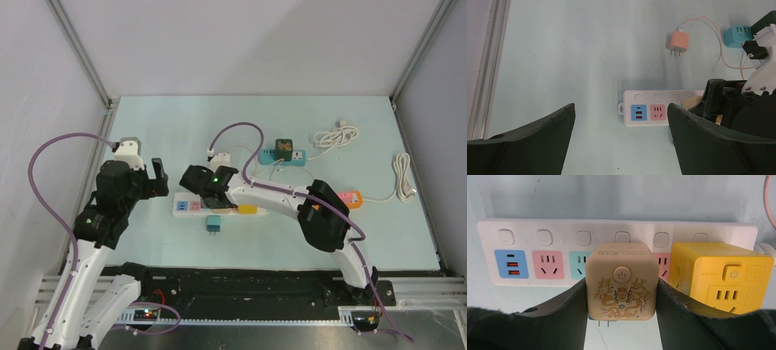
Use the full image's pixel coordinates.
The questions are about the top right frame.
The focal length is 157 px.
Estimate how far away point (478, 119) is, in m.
0.33
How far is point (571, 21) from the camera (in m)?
0.40
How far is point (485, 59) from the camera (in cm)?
36.6
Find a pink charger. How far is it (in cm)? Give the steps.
Pixel: (677, 42)
Endpoints: (677, 51), (681, 31)
Size in pixels = sqrt((681 - 677)^2 + (51 - 31)^2) = 20 px
Actual size ≈ 5.0 cm
Distance = focal length * actual size / size in pixels = 157 * 5.0 / 20 = 39.2 cm
